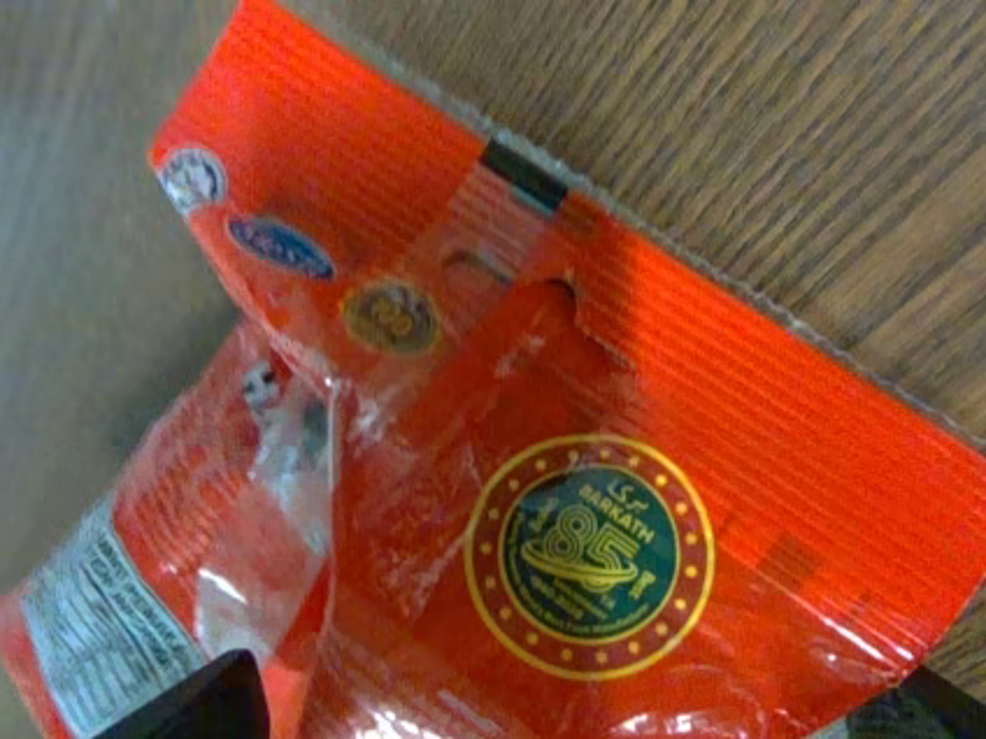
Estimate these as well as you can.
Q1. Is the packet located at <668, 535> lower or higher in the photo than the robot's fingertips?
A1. Higher.

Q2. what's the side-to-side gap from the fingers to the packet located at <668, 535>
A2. 1.3 cm to the right.

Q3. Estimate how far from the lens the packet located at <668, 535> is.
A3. 9.1 cm.

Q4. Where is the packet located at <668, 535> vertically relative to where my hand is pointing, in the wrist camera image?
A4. 1.9 cm up.

